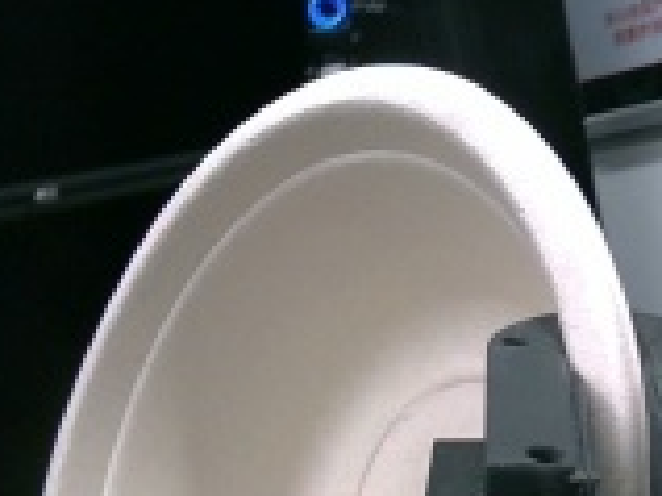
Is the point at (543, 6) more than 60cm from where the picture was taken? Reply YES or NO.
YES
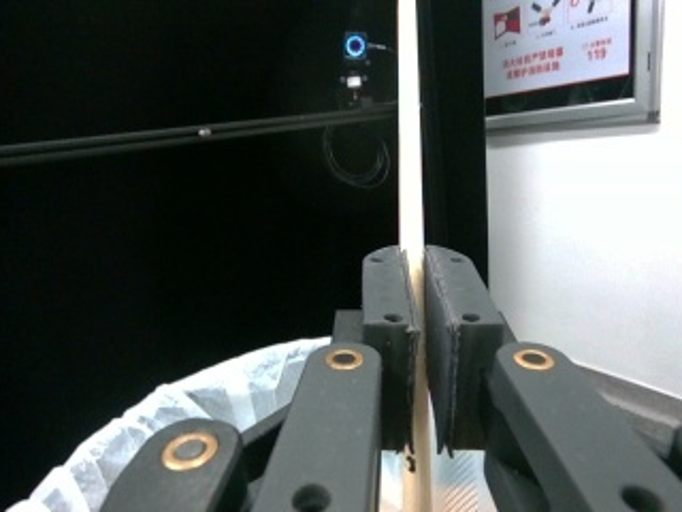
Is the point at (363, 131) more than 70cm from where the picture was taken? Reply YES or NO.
YES
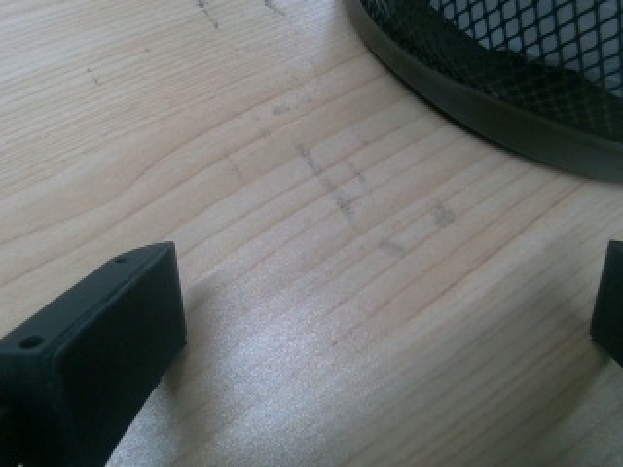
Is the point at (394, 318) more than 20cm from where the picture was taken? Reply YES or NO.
NO
